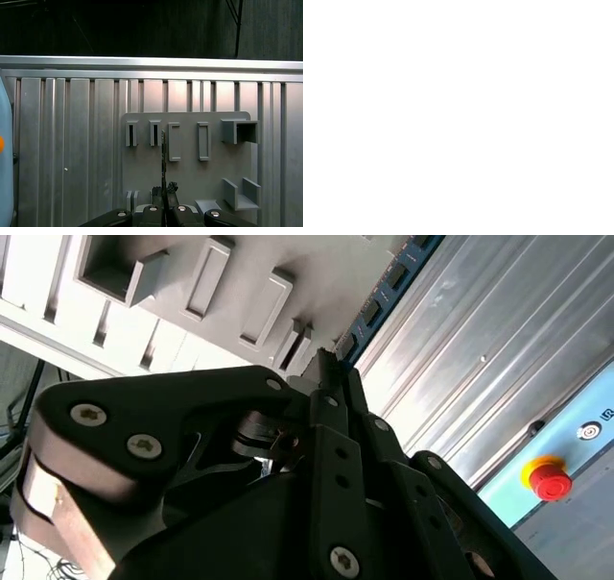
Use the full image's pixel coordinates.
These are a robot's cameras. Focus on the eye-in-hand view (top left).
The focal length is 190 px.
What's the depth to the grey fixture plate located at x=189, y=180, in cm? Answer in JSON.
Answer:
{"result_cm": 29.7}
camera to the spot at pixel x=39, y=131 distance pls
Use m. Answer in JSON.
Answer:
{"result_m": 0.297}
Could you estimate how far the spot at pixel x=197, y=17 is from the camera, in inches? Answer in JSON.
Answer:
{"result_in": 44.5}
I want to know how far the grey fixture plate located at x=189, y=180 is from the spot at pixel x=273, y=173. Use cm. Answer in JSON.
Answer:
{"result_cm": 14.2}
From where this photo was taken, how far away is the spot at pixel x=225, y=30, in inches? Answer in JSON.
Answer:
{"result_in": 44.7}
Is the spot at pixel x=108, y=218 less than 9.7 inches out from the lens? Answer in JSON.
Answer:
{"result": true}
